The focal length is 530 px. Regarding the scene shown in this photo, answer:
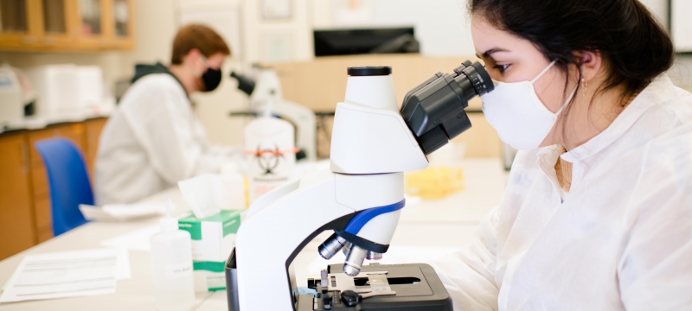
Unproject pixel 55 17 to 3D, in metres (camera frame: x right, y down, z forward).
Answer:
(-2.09, -0.99, 3.79)

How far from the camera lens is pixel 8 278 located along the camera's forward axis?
110cm

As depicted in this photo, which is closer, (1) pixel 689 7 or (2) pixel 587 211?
(2) pixel 587 211

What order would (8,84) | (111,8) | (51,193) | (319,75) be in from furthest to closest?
(111,8), (8,84), (319,75), (51,193)

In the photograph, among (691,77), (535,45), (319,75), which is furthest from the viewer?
(319,75)

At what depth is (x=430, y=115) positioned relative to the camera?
2.14 feet

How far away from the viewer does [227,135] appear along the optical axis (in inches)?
189

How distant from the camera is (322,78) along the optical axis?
260cm

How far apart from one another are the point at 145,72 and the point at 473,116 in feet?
5.08

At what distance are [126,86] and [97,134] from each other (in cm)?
41

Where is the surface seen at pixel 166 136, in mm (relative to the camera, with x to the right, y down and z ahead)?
(-760, -79, 2227)

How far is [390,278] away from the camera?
2.66ft

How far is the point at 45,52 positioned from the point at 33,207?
5.32 ft

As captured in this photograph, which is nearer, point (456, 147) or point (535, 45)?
point (535, 45)

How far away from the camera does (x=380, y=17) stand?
441 cm

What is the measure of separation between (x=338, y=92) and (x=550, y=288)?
1.91m

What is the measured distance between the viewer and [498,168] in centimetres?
218

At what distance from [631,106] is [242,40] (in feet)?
13.9

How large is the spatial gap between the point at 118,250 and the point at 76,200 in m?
0.94

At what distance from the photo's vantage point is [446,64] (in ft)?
8.09

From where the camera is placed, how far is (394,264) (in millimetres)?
890

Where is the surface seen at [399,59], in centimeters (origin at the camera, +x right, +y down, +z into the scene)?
(25, -46, 249)

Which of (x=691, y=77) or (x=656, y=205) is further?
(x=691, y=77)
